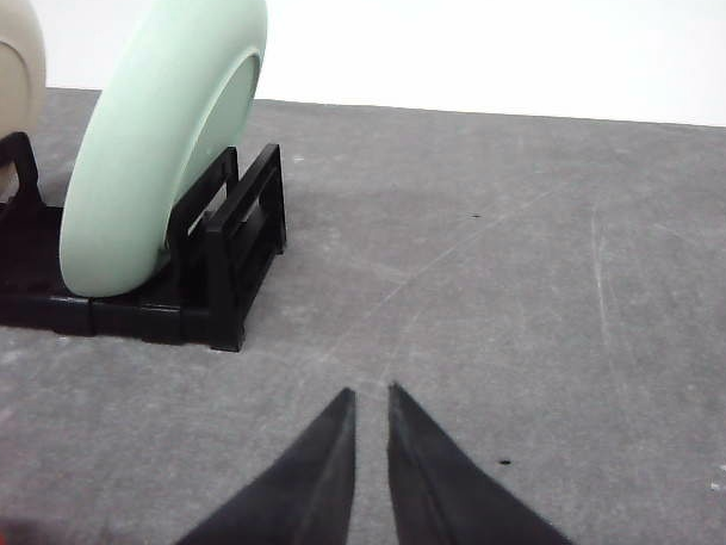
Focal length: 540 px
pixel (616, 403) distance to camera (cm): 27
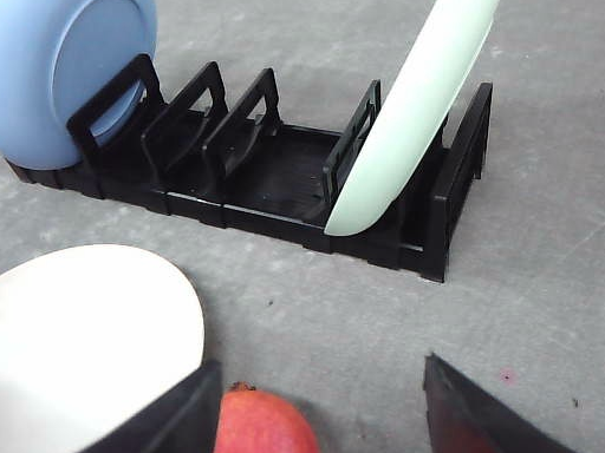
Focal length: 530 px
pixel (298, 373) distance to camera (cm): 33
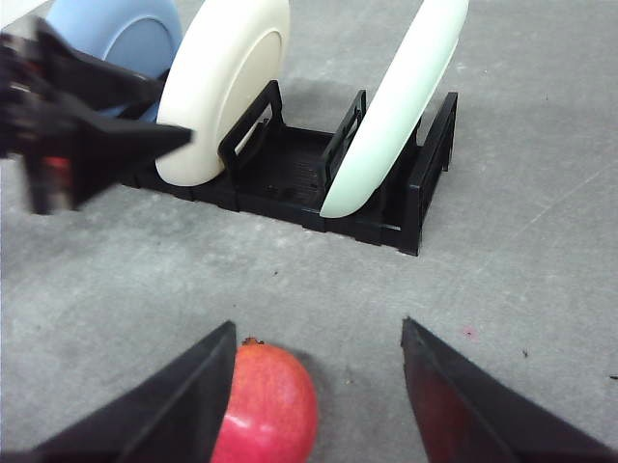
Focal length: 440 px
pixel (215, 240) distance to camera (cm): 40
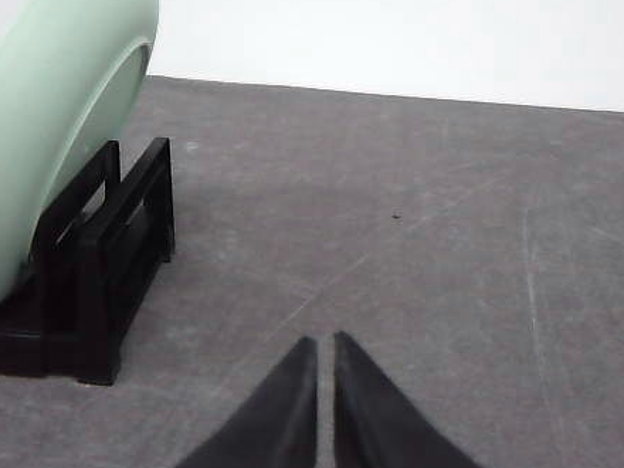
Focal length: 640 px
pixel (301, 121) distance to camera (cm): 62
